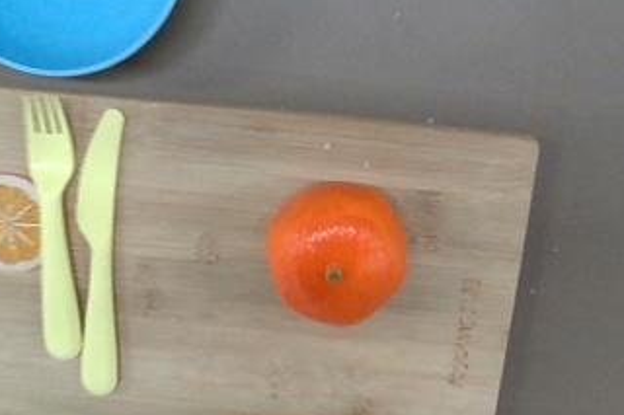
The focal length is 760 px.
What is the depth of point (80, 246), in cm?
43.6
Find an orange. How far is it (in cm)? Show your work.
Location: (336, 238)
Edge pixels: (337, 182), (337, 324)
Apparent size = 324 - 182 = 142 px
Physical size ≈ 7.4 cm
Depth = focal length × physical size / apparent size = 760 × 7.4 / 142 = 39.6 cm
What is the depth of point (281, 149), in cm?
42.0
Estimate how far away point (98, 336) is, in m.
0.445
